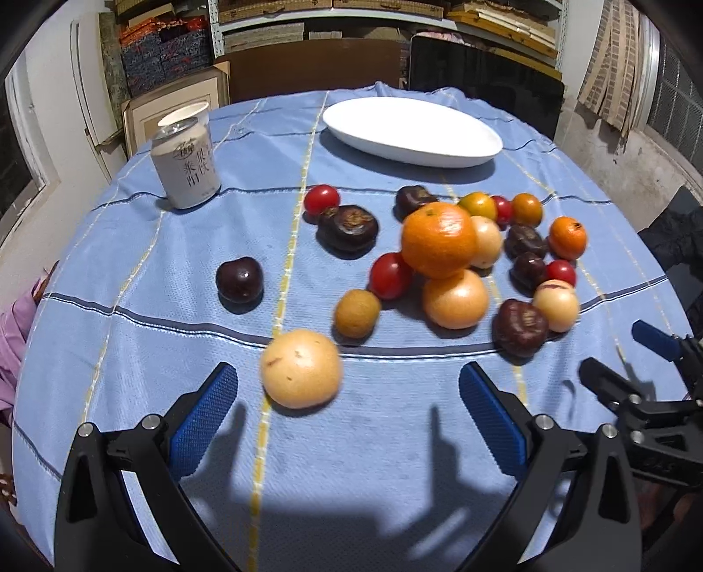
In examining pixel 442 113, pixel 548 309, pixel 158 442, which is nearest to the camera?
pixel 158 442

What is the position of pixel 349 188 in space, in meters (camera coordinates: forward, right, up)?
(0.259, 0.002, 0.101)

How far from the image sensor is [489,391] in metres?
0.083

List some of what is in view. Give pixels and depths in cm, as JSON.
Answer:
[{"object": "white platter", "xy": [413, 132], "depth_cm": 35.9}, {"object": "pale yellow fruit", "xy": [302, 368], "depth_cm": 12.2}]

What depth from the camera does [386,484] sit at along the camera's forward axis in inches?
4.42

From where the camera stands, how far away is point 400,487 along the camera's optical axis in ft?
0.363

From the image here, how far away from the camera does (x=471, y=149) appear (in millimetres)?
328

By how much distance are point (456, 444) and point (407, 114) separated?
0.480 m

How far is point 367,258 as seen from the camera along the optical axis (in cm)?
20.5

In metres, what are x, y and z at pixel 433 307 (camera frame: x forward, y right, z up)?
(0.158, 0.052, -0.011)

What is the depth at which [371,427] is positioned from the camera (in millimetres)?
132

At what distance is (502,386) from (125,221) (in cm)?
41.1

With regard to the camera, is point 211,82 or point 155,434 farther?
point 211,82

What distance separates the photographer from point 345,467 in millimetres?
119

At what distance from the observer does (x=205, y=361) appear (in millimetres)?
152

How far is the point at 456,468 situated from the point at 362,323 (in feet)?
0.328

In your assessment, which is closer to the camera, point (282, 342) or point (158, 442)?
point (158, 442)

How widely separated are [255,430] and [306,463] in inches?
1.30
